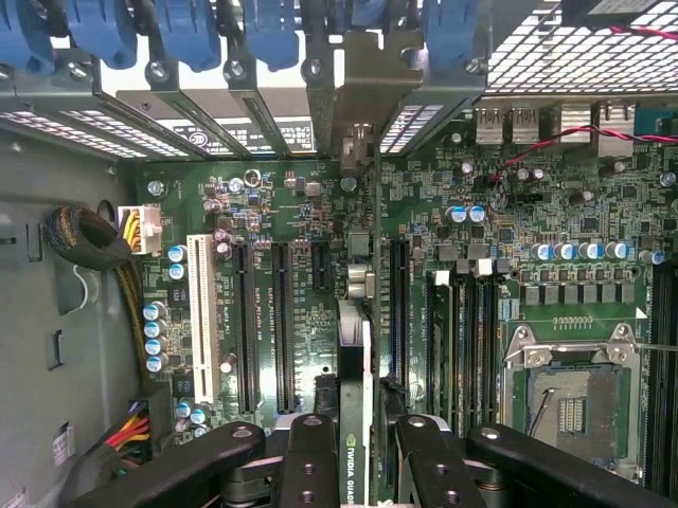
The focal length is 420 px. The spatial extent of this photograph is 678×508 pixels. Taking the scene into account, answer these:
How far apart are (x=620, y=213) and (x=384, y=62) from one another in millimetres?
182

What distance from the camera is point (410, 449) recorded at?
91mm

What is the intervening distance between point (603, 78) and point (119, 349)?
24.8 cm

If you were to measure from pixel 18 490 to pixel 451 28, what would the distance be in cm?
19.7

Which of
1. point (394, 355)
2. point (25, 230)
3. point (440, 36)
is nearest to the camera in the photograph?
point (440, 36)

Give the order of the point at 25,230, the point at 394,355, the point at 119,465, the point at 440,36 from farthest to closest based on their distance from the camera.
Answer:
the point at 394,355
the point at 119,465
the point at 25,230
the point at 440,36

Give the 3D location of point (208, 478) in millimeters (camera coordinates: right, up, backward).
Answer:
(-27, -46, -86)

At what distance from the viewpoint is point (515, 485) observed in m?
0.090

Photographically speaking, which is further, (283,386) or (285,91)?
(283,386)

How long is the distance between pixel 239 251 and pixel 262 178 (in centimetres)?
4.0

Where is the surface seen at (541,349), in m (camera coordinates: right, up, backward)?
(0.110, -0.049, -0.224)

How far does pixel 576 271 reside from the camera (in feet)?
0.732

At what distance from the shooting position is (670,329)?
22.5 cm

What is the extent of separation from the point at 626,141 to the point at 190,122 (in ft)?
0.623

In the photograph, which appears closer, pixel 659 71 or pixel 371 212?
pixel 659 71

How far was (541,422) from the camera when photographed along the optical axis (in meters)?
0.228

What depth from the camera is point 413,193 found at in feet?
0.719

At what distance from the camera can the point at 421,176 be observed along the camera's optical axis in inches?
8.61

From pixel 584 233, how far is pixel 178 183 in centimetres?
21.7

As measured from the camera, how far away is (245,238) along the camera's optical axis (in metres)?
0.219

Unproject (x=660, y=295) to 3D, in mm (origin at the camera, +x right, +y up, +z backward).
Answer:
(174, -20, -223)

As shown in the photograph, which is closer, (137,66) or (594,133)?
(137,66)

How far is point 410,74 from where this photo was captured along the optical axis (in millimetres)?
108
